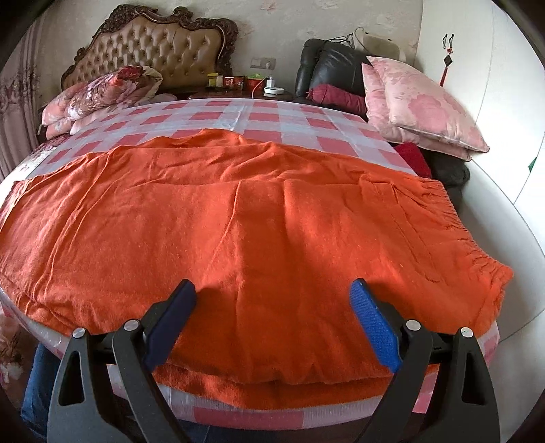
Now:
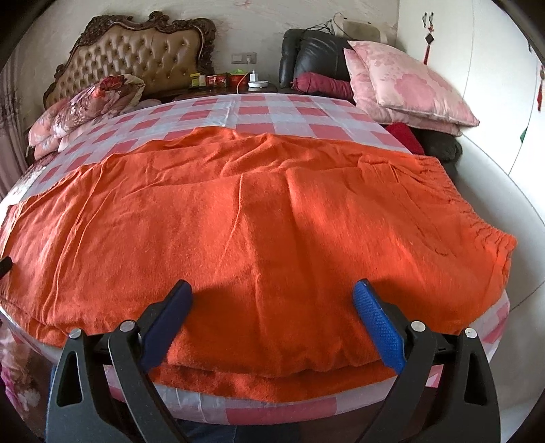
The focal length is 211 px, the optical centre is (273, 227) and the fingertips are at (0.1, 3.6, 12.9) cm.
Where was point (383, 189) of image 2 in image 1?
[381, 209]
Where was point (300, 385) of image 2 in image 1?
[269, 394]
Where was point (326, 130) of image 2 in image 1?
[333, 144]
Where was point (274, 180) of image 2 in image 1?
[270, 190]
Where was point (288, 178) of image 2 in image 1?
[285, 189]
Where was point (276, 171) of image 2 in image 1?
[274, 181]
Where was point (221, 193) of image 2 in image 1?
[218, 198]
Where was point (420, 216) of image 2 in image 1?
[416, 240]
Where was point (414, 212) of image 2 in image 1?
[409, 235]
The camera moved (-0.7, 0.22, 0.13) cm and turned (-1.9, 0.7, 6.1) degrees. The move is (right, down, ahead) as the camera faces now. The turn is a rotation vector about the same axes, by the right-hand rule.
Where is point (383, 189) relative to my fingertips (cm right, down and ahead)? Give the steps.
Match in image 1: (381, 209)
Lens distortion: too large to triangulate
Depth by eye ≈ 16.2 cm
Right of the camera ≈ 9.5 cm
Down from the camera ≈ -3.2 cm
Offset = (right, down, depth) - fingertips = (9.5, -3.2, 16.2) - (0.1, 3.6, 12.9) = (9.4, -6.8, 3.3) cm
If I closed now, would that point be between the fingertips? no
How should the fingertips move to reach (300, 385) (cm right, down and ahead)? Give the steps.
Match in image 1: (269, 394)
Lens distortion: too large to triangulate
Depth by eye ≈ 7.6 cm
Right of the camera ≈ 1.2 cm
Down from the camera ≈ 7.2 cm
Offset = (right, down, depth) - fingertips = (1.2, 7.2, 7.6) - (0.1, 3.6, 12.9) = (1.1, 3.6, -5.3) cm
If I closed now, would that point be between the fingertips? no
